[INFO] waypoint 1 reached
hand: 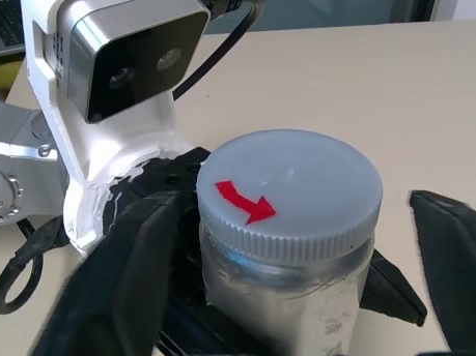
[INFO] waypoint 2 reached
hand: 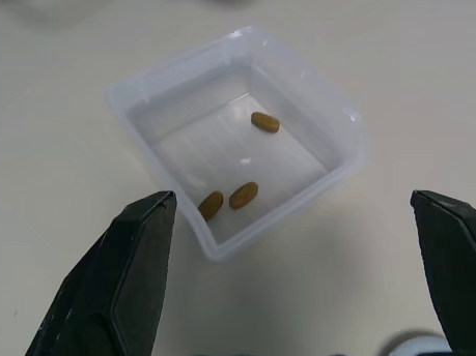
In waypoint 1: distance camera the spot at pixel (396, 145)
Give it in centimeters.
40.5
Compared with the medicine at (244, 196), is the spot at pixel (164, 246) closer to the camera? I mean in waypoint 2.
Yes.
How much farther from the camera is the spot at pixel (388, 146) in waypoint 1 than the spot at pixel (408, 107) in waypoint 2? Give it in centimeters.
17.5
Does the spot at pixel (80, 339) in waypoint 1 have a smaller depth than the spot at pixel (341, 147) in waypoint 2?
Yes.
